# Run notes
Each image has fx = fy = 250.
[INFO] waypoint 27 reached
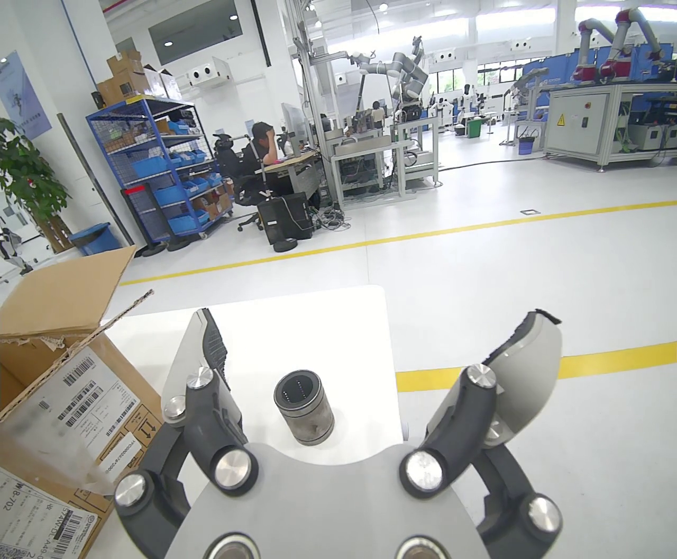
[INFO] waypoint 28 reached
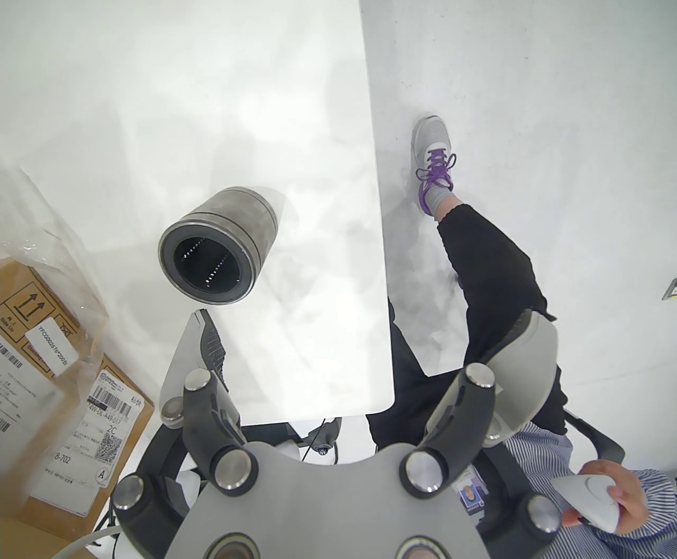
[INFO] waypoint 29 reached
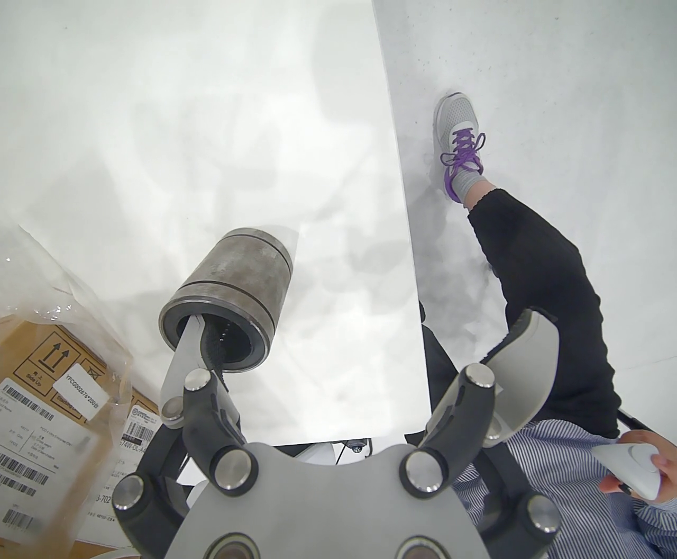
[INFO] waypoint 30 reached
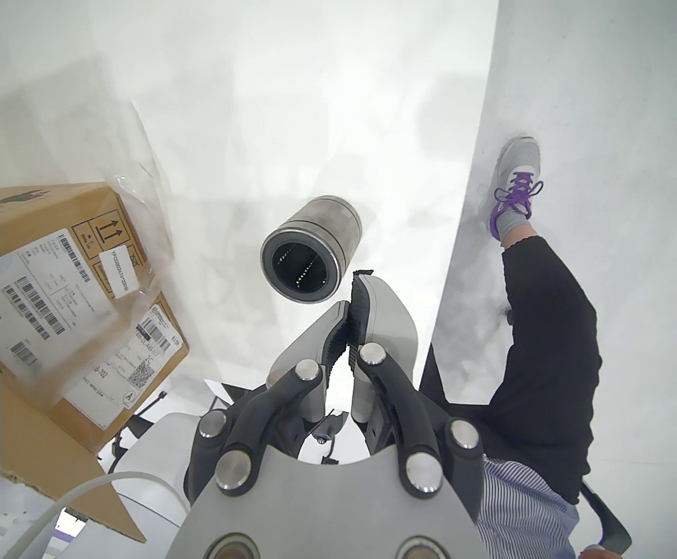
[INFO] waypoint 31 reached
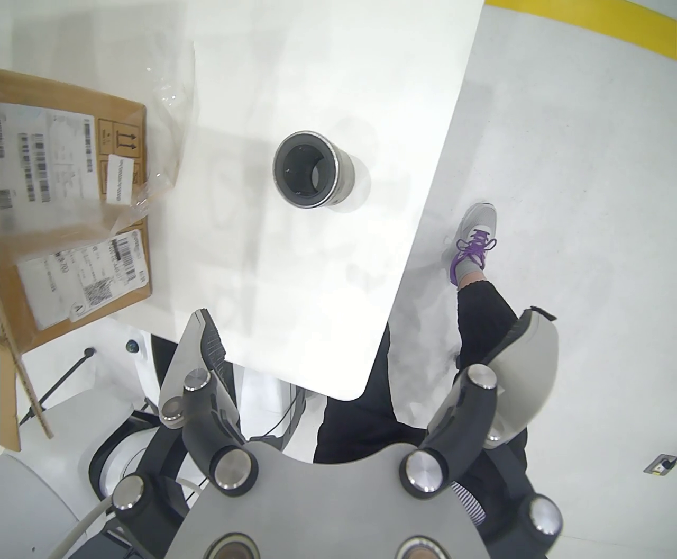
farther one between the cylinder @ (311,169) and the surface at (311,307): the surface at (311,307)
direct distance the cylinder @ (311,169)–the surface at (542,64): 3 ft
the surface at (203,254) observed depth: 1 ft
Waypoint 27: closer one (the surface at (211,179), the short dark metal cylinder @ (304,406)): the short dark metal cylinder @ (304,406)
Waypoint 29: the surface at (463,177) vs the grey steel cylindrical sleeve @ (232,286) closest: the grey steel cylindrical sleeve @ (232,286)
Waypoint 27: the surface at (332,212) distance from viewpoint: 10 ft
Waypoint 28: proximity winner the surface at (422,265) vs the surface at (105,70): the surface at (105,70)
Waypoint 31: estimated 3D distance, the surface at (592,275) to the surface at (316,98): 3 ft
